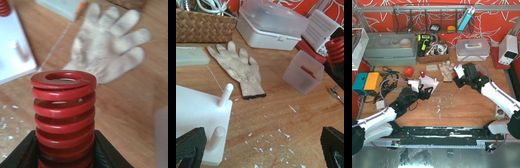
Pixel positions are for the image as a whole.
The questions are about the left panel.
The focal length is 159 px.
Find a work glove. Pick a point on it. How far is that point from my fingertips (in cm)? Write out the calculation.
Where the fingertips would meet: at (66, 137), depth ≈ 9.6 cm
Work glove: at (111, 47), depth ≈ 29.4 cm
Ahead = object depth − fingertip depth = 29.4 − 9.6 = 19.8 cm
Right of the fingertips ≈ 8.5 cm
Down from the fingertips ≈ -9.9 cm
Distance = √(ahead² + right² + down²) = √(19.8² + 8.5² + (-9.9)²) = 23.7 cm
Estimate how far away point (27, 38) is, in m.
0.31
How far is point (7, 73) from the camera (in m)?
0.27
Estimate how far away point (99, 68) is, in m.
0.27
